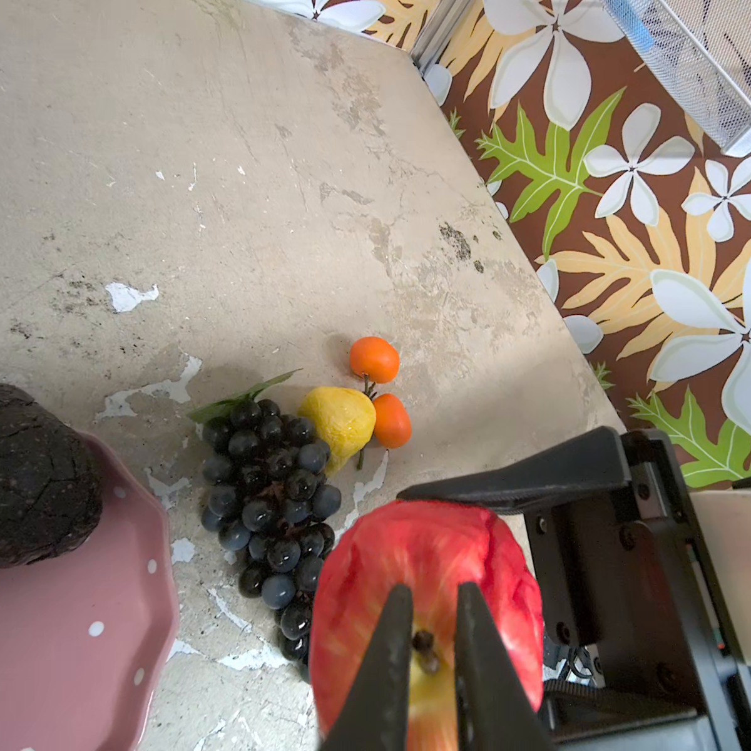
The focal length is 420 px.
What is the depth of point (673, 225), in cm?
60.2
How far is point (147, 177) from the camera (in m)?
0.329
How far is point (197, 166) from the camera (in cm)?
36.1
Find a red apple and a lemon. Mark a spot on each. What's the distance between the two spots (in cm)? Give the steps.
Red apple: at (430, 546), depth ~ 11.0 cm
Lemon: at (342, 413), depth ~ 29.5 cm
Offset across the image ~ 6.4 cm
Depth offset = 29.5 - 11.0 = 18.5 cm
Straight-line distance = sqrt(offset across the image**2 + depth offset**2) = sqrt(6.4**2 + 18.5**2) = 19.6 cm
